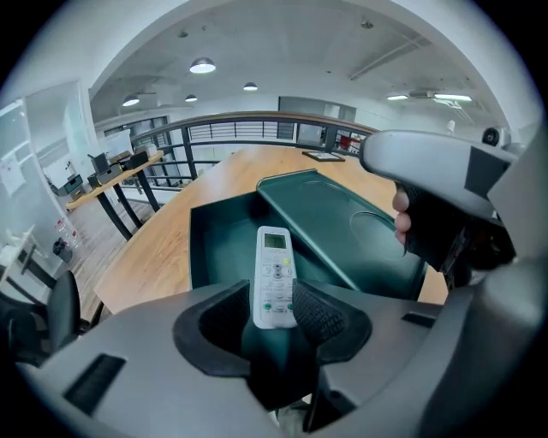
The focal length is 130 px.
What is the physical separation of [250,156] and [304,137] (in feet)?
21.127

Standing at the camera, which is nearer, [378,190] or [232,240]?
[232,240]

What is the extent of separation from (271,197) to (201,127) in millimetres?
9152

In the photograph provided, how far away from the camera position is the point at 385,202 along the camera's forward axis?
37.3cm

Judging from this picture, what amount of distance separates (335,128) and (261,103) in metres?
6.285

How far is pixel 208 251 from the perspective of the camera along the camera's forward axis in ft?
0.678

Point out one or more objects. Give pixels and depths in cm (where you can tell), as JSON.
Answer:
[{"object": "dark railing", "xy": [241, 131], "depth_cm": 609.1}, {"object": "container", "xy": [215, 244], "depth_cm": 21.9}, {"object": "white remote control", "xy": [274, 275]}]

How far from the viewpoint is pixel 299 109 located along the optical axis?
5186 mm

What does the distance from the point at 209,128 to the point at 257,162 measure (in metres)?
8.437

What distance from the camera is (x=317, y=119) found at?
2.642 ft

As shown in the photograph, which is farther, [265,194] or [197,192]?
[197,192]

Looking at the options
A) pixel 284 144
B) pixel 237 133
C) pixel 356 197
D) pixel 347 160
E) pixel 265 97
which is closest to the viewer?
pixel 356 197

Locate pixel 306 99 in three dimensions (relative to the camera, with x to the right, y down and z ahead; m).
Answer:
(1.498, -5.549, 4.744)

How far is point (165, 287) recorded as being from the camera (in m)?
0.146

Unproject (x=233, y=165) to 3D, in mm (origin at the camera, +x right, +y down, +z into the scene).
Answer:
(-172, -220, 511)

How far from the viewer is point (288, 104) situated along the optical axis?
5071 millimetres

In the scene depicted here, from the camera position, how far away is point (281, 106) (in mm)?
5175

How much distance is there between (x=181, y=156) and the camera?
657.9 centimetres
